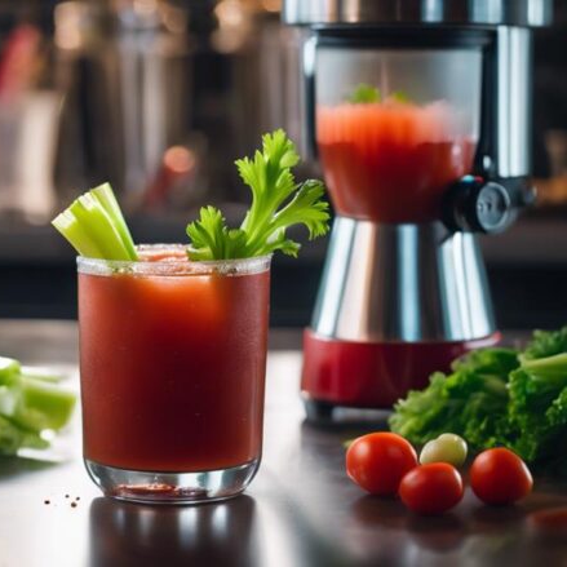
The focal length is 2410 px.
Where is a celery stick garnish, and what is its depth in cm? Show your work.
Pixel: (264, 208)
Edges: (203, 260), (315, 180)
Apparent span = √((315 - 203)² + (260 - 180)²) = 138 px
Real span ≈ 5.4 cm
Distance from the camera = focal length · real span / apparent span = 2410 · 5.4 / 138 = 94.3 cm
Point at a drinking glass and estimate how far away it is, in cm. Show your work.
Pixel: (173, 372)
Edges: (171, 501), (173, 246)
Apparent span = √((173 - 171)² + (501 - 246)²) = 255 px
Real span ≈ 10.2 cm
Distance from the camera = focal length · real span / apparent span = 2410 · 10.2 / 255 = 96.4 cm
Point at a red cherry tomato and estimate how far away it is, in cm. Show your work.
Pixel: (380, 461)
Edges: (346, 469), (415, 453)
Apparent span = √((415 - 346)² + (469 - 453)²) = 71 px
Real span ≈ 2.8 cm
Distance from the camera = focal length · real span / apparent span = 2410 · 2.8 / 71 = 95.0 cm
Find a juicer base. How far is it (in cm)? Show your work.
Pixel: (372, 368)
Edges: (302, 379), (499, 340)
Apparent span = √((499 - 302)² + (379 - 340)²) = 201 px
Real span ≈ 9.5 cm
Distance from the camera = focal length · real span / apparent span = 2410 · 9.5 / 201 = 113.9 cm
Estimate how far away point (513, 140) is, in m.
1.15
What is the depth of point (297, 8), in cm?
114.6
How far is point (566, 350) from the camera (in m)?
1.03
